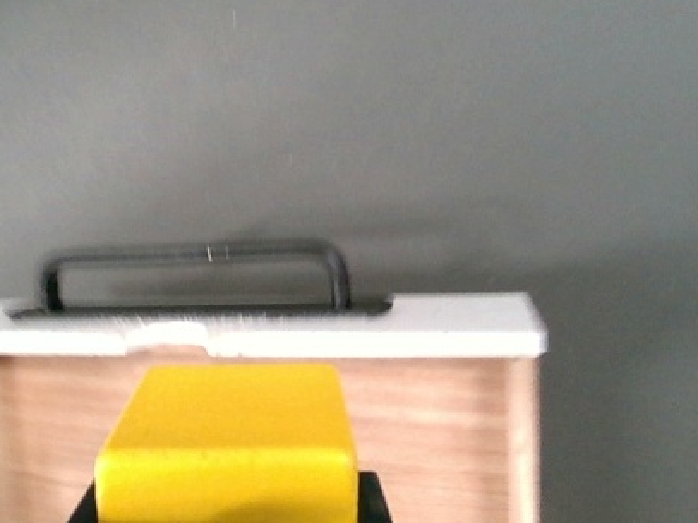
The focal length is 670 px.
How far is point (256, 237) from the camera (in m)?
0.460
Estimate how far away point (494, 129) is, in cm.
40.7
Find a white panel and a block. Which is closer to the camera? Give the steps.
White panel: pixel (213, 326), depth: about 33.7 cm
Block: pixel (227, 515), depth: about 12.2 cm
Compare the depths: 12.2 < 33.7
Answer: block
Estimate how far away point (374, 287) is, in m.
0.448
